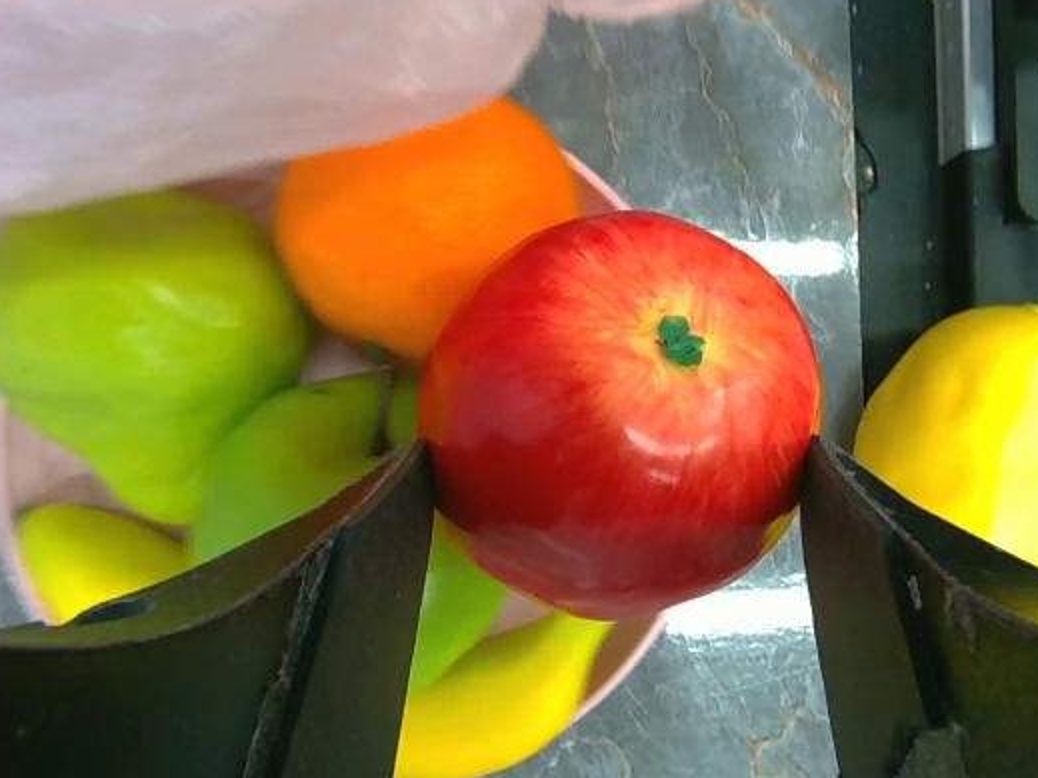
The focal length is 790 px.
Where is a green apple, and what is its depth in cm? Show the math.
Location: (141, 317)
Edges: (50, 439), (219, 203)
Apparent size = sqrt((219 - 50)^2 + (439 - 203)^2) = 290 px
Actual size: about 6.5 cm
Depth = focal length * actual size / apparent size = 790 * 6.5 / 290 = 17.7 cm
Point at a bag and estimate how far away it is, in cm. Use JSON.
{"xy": [181, 33], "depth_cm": 11.1}
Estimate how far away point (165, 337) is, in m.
0.167
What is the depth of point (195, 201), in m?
0.180
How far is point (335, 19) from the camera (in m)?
0.121
